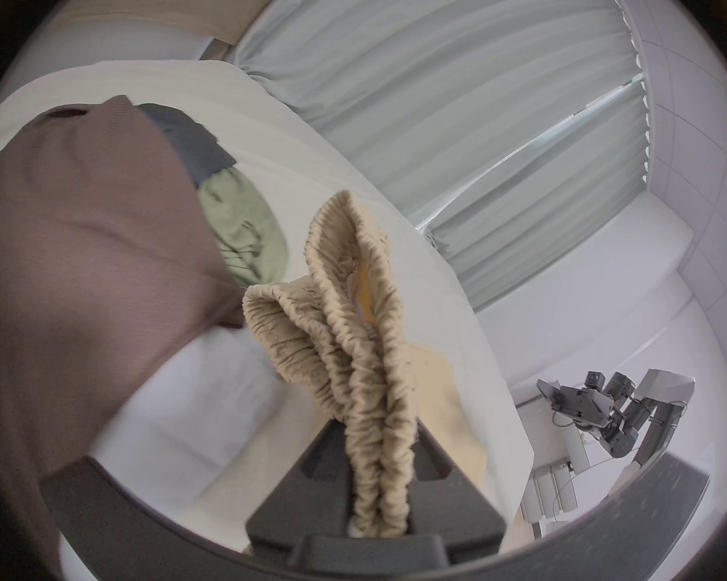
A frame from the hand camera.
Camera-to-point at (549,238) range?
~143.3 centimetres
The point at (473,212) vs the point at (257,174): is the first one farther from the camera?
Yes
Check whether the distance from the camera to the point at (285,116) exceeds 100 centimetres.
No
